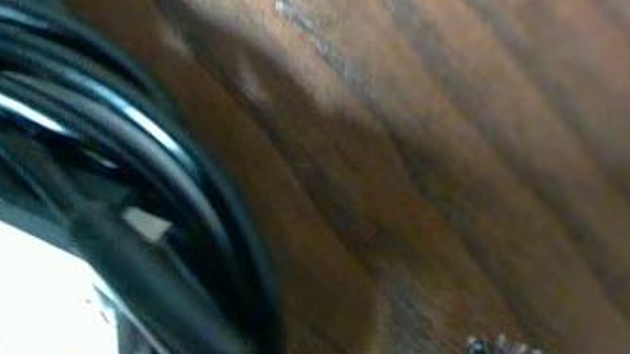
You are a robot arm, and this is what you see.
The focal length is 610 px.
**depth of pixel (263,105)**
9.7 cm

**Let me know the depth of pixel (345,193).**
9.9 cm

**How far away does pixel (604,218) sit from the point where this was shot?**
9.7 cm

**What's the distance to pixel (580,186) from the camera position?**
9.7 cm

**Give the depth of pixel (218,59) relative to the camera.**
9.6 cm

**At what distance from the camera does pixel (374,236) appear?**
10.0 cm

**How distant is pixel (218,59) from pixel (374,236)?**
3.8 cm

